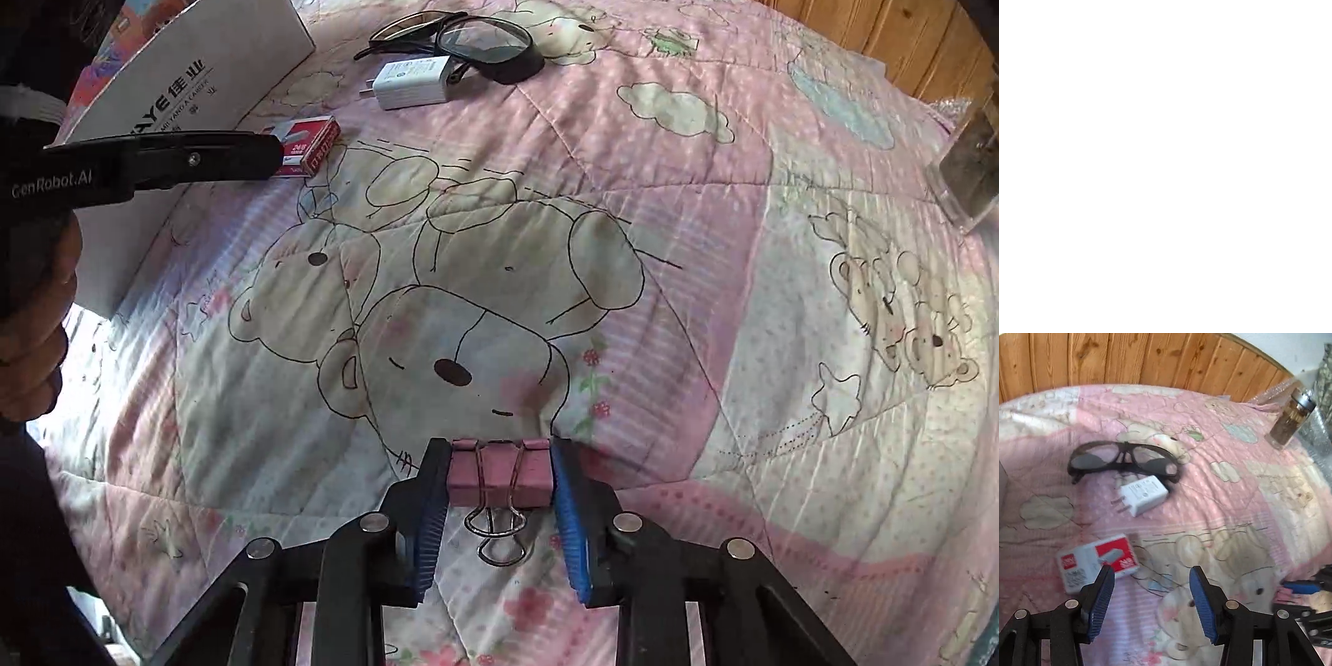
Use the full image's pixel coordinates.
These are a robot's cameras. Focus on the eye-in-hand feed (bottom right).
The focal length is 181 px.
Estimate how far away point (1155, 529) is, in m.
0.188
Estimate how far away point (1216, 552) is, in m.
0.188
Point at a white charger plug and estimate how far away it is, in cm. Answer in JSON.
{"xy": [1142, 498], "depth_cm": 17.9}
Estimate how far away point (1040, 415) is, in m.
0.251
